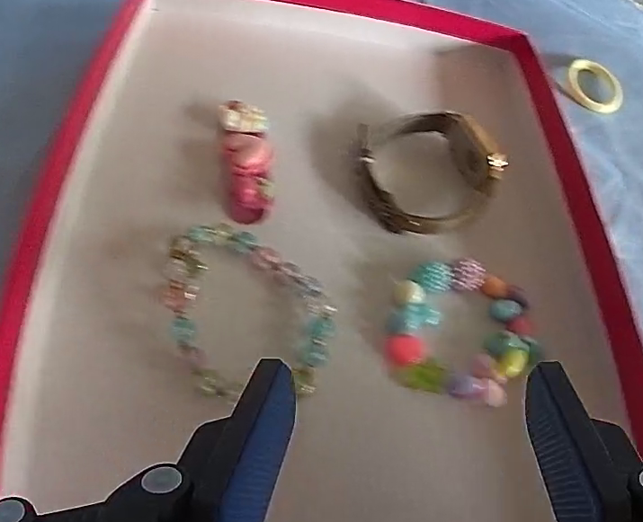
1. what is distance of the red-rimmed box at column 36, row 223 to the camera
about 16.3 cm
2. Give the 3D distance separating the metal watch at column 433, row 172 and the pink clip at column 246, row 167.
about 8.2 cm
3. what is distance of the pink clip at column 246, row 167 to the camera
about 20.7 cm
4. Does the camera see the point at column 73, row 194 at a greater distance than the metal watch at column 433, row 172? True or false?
false
